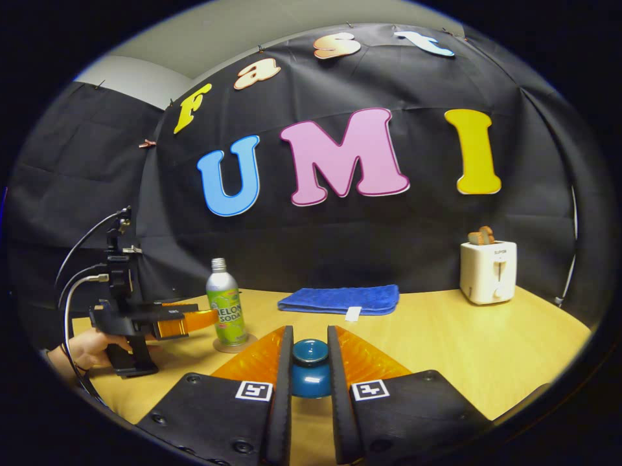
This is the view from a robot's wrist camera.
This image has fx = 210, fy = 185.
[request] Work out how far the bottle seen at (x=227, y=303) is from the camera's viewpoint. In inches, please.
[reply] 13.6
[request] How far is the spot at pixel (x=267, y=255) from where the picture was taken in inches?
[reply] 30.9
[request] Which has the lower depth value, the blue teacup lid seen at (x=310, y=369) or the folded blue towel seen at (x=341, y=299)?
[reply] blue teacup lid
